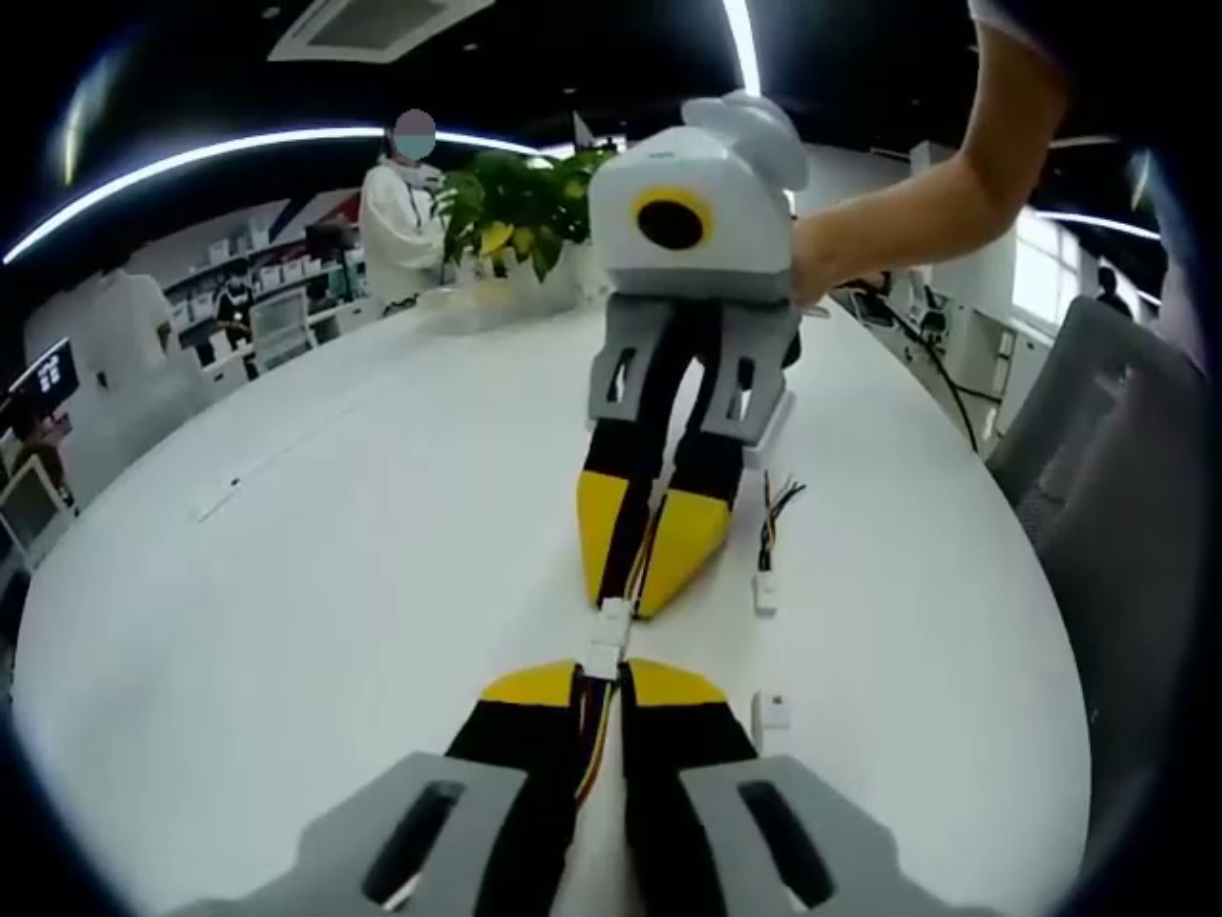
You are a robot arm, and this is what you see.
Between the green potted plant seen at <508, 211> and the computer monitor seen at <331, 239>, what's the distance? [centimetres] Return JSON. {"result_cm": 416.2}
